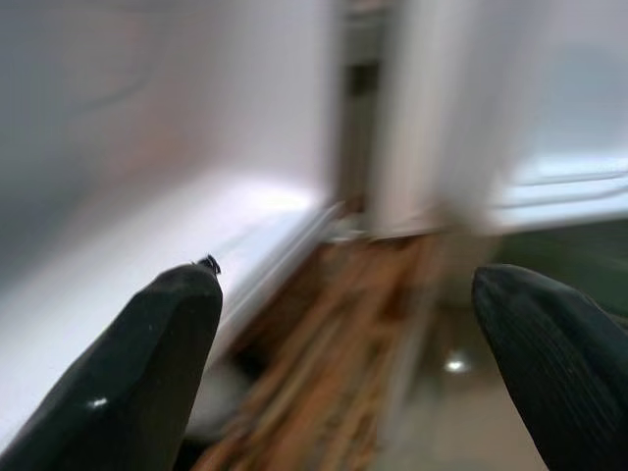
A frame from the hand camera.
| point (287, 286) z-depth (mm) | 309 |
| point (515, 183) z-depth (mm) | 270 |
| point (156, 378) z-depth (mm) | 63 |
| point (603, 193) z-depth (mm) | 269 |
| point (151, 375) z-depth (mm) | 62 |
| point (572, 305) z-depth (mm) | 70 |
